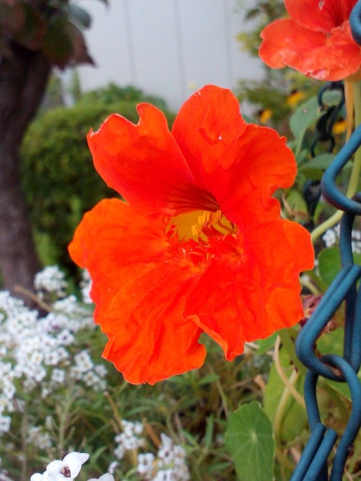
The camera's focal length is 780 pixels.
[request] need distance the yellow flower stem @ (285, 376) to the large orange flower petal @ (138, 291)
1) 4.2 centimeters 2) 0.5 centimeters 3) 1.1 centimeters 4) 2.1 centimeters
[reply] 1
[request] Range to the large orange flower petal @ (138, 291)?
1) 32.6 centimeters 2) 15.9 centimeters
[reply] 2
[request] The large orange flower petal @ (138, 291) less wide than 1 centimeter?
1) Yes 2) No
[reply] 2
[request] how long the large orange flower petal @ (138, 291) is?
1) 3.8 centimeters 2) 7.7 centimeters
[reply] 1
